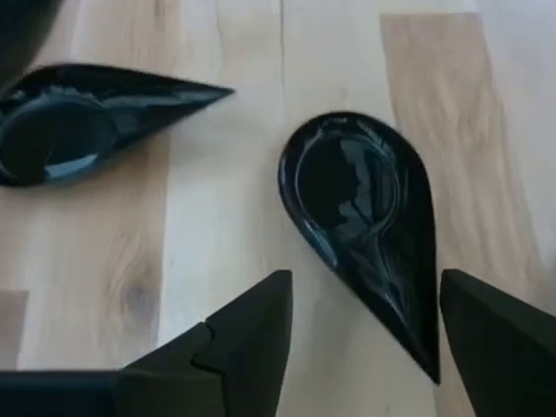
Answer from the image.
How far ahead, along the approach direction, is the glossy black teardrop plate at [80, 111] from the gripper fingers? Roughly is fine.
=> 0.06 m.
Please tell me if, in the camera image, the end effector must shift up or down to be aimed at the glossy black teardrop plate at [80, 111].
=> Up.
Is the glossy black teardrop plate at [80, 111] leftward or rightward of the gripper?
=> Left.
